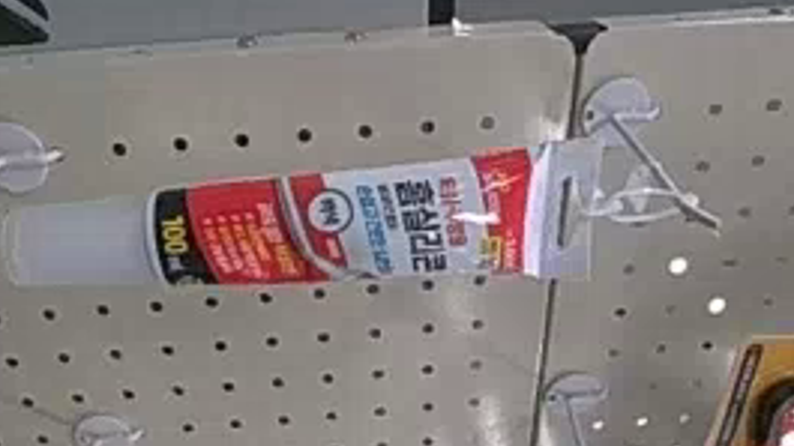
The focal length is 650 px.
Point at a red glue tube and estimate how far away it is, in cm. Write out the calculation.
Location: (480, 214)
Edges: (6, 220), (587, 207)
Apparent span = √((587 − 6)² + (220 − 207)²) = 581 px
Actual span ≈ 20.4 cm
Depth = focal length × actual span ÷ apparent span = 650 × 20.4 ÷ 581 = 22.8 cm
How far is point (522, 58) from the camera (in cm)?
29.5
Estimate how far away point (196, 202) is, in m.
0.214
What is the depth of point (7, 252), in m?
0.224
